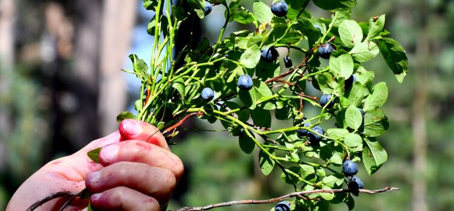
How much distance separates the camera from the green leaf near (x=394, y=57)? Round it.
About 56 centimetres

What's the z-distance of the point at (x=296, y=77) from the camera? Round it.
About 56 centimetres

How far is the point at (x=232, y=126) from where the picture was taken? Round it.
About 56 centimetres

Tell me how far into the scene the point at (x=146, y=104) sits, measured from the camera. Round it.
About 55 centimetres

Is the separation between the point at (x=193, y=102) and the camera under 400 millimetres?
No

